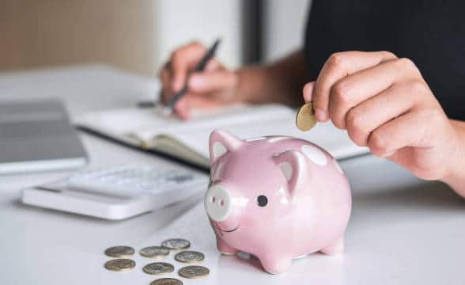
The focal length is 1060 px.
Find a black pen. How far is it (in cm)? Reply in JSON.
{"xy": [184, 89], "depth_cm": 132.6}
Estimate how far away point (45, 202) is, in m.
0.99
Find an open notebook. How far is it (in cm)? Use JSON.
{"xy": [208, 121], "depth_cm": 123.1}
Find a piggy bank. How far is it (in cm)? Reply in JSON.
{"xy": [275, 199], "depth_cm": 84.7}
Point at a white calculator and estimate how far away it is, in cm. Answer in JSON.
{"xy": [118, 190], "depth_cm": 99.4}
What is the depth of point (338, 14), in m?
1.28
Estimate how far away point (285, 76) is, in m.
1.50
